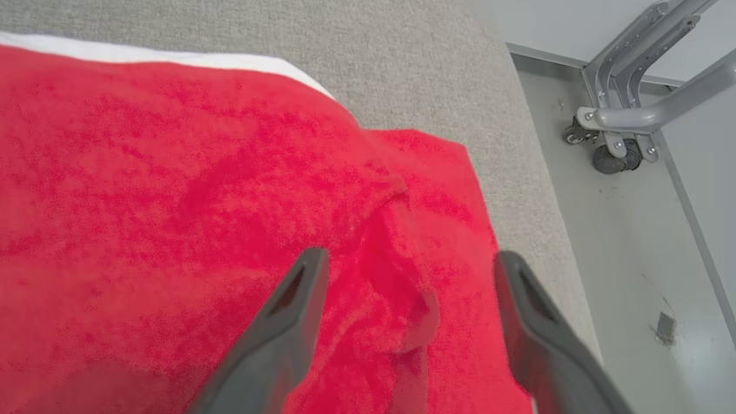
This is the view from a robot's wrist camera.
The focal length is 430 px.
The spot at [686, 143] is how far from the spot at [6, 19]?
[a] 0.92 metres [b] 1.29 metres [c] 1.82 metres
[a]
Say the depth of the spot at [348, 55].
[a] 0.11 metres [b] 0.23 metres
[b]
Looking at this photo, is the spot at [6, 19] or the spot at [713, 77] farther from where the picture was taken?
[a] the spot at [713, 77] [b] the spot at [6, 19]
[a]
The spot at [237, 20] is how far from the camera?
[a] 0.06 metres [b] 0.21 metres [c] 0.11 metres
[b]
Say whether the spot at [631, 270] sits closer to the lens than the spot at [572, 70] does.
[a] Yes [b] No
[a]
Tell me how far into the scene the spot at [686, 143] sits, measured from the camera.
[a] 1.57 metres [b] 0.34 metres [c] 3.35 metres [d] 0.73 metres
[d]
